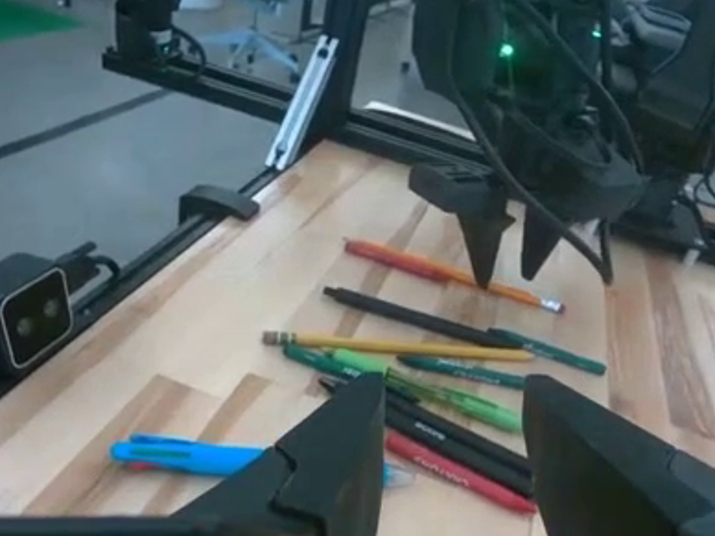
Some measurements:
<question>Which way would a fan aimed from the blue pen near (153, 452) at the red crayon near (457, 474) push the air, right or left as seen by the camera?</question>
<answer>Right.</answer>
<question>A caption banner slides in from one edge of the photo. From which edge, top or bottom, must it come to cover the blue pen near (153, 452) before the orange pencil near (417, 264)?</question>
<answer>Bottom.</answer>
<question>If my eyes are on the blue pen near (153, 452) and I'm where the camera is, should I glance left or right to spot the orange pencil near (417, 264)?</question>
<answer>Right.</answer>
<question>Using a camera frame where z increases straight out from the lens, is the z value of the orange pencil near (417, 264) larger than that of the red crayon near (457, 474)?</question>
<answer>Yes.</answer>
